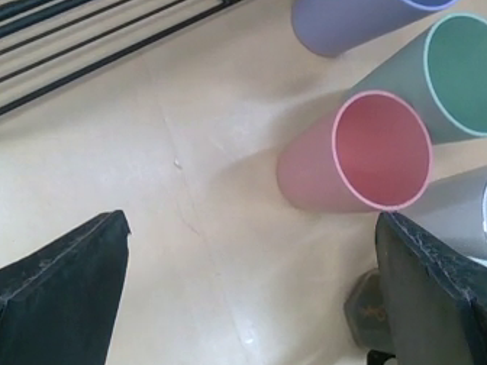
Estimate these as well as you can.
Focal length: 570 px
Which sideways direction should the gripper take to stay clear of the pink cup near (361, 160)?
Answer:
left
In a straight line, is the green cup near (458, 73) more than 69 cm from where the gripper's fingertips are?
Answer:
no
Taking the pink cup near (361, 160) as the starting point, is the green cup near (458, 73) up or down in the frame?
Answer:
up
